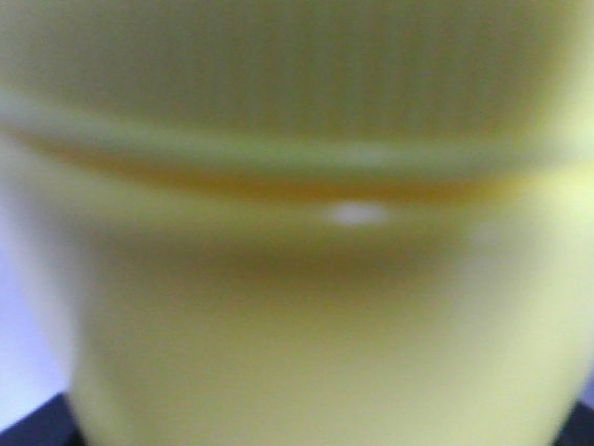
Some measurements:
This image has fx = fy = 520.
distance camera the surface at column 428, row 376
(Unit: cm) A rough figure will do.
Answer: That's 9 cm.
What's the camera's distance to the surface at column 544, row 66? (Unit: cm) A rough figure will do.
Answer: Close to 35 cm.
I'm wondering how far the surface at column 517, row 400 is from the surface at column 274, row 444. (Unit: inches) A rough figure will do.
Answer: 2 in or so.
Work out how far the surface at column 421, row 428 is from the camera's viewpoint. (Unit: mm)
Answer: 73 mm.
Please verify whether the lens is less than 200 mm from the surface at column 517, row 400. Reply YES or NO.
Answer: YES
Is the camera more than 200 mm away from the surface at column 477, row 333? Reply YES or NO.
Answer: NO
